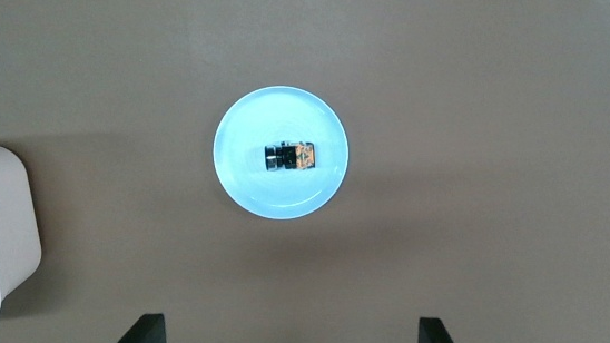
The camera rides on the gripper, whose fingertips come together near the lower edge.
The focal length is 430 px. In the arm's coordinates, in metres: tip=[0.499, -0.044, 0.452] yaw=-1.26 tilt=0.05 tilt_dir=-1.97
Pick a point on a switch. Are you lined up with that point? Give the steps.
Switch: at (289, 157)
Going straight down, the gripper lands at: (300, 167)
Gap right in the picture ~ -0.015 m
Gap up in the picture ~ 0.013 m
Picture right, in the arm's axes = (cos(yaw), sin(yaw)) = (cos(-1.26), sin(-1.26)) = (0.306, -0.952)
Picture up, in the arm's axes = (-sin(yaw), cos(yaw)) = (0.952, 0.306)
Move = gap right * picture right + gap up * picture up = -0.015 * (0.306, -0.952) + 0.013 * (0.952, 0.306) = (0.008, 0.018) m
New position = tip + move = (0.499, -0.044) + (0.008, 0.018) = (0.507, -0.026) m
Length of the move = sqrt(0.008**2 + 0.018**2) = 0.01970 m
Lined up (within 0.02 m)? 0.01970 < 0.02, so yes
